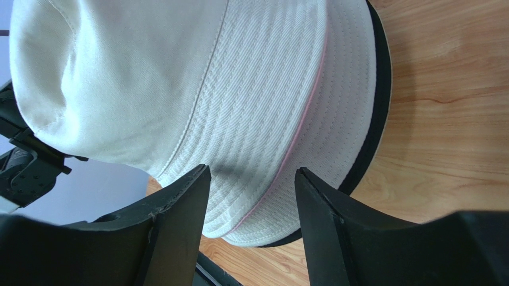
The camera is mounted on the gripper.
the hat @ (167, 85) left/right from fingers: Left by 5.0 cm.
the hat @ (167, 85) camera depth: 15.3 cm.
